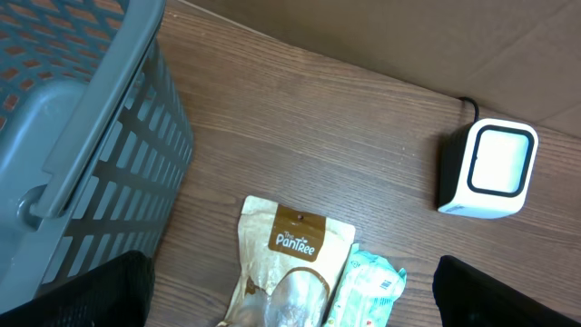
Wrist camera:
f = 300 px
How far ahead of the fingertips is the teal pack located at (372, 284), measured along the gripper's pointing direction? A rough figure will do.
20 cm

